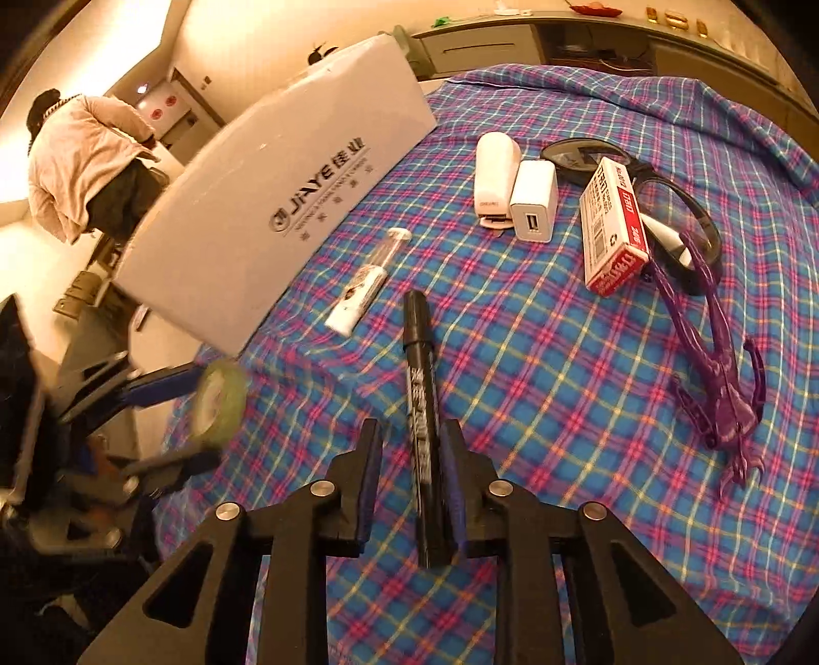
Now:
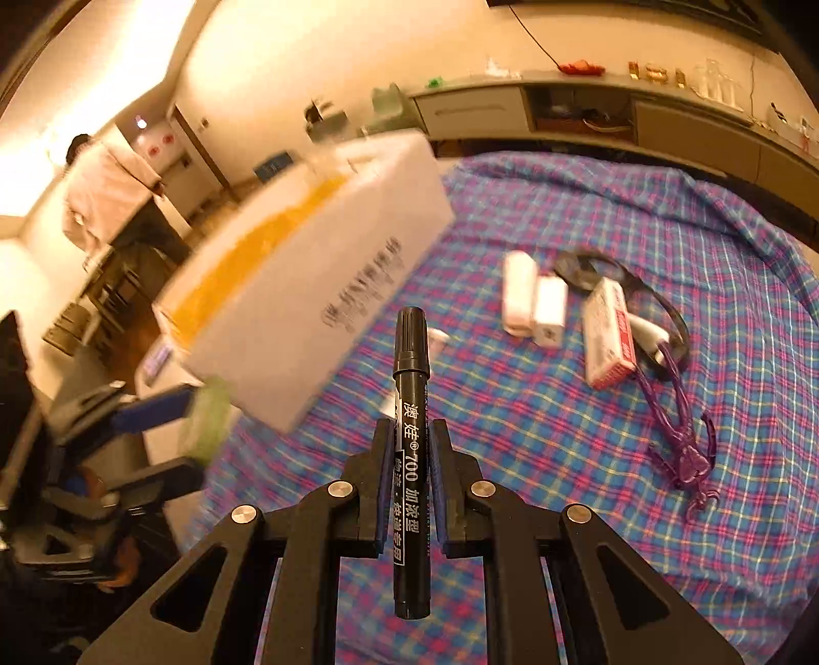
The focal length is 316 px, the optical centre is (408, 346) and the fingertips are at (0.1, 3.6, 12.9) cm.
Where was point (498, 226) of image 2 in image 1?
[485, 128]
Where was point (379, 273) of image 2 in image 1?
[338, 174]
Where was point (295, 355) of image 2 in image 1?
[241, 269]
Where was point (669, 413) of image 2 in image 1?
[701, 336]
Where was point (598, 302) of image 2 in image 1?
[596, 184]
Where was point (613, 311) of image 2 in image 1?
[616, 190]
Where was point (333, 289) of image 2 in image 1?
[282, 193]
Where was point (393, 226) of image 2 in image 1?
[355, 124]
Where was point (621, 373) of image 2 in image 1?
[628, 265]
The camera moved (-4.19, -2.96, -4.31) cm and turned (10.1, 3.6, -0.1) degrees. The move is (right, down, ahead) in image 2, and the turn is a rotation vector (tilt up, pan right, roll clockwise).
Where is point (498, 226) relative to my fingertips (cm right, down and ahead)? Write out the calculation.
In image 1: (485, 128)
Lens distortion: too large to triangulate
Depth: about 31.3 cm
Right of the camera: about 9.7 cm
Down from the camera: about -12.9 cm
From the fingertips = (right, down, depth) - fingertips = (9.7, -12.9, 31.3) - (0.1, 3.6, 12.9) = (9.6, -16.5, 18.4) cm
Is that point where the fingertips would close? no
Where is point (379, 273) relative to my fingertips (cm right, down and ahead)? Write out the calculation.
In image 1: (338, 174)
Lens distortion: too large to triangulate
Depth: about 28.2 cm
Right of the camera: about -2.7 cm
Down from the camera: about -6.7 cm
From the fingertips = (right, down, depth) - fingertips = (-2.7, -6.7, 28.2) - (0.1, 3.6, 12.9) = (-2.8, -10.3, 15.3) cm
Is that point where the fingertips would close? no
